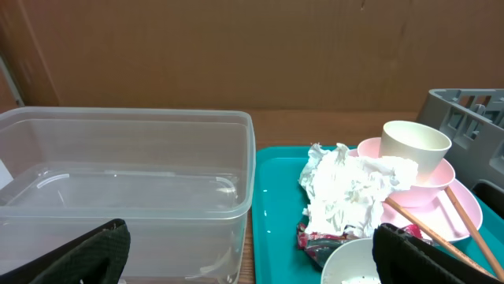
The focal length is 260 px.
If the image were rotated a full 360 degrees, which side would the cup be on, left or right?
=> right
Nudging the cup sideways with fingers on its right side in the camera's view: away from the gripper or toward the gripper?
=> toward the gripper
